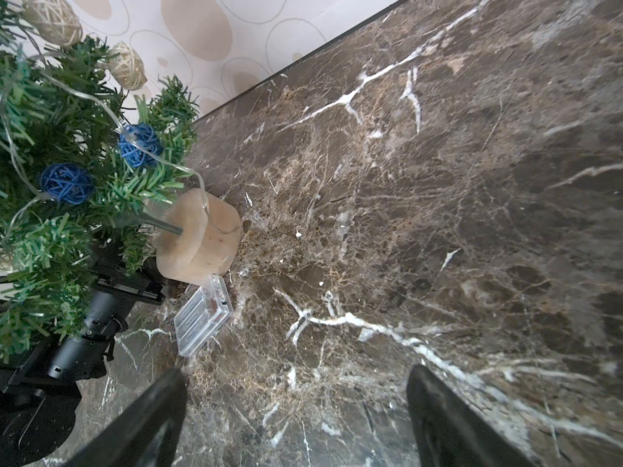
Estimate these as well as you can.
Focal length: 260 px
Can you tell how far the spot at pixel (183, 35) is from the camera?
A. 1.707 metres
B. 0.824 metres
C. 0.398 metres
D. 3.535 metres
C
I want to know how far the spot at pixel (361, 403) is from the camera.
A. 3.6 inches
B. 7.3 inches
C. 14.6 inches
B
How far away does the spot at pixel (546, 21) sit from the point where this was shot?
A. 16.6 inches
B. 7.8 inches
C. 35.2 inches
B
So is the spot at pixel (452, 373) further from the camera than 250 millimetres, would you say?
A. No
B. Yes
A
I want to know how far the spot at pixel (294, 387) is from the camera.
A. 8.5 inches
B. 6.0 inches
A
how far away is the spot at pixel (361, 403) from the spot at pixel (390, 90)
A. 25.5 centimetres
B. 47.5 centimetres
A
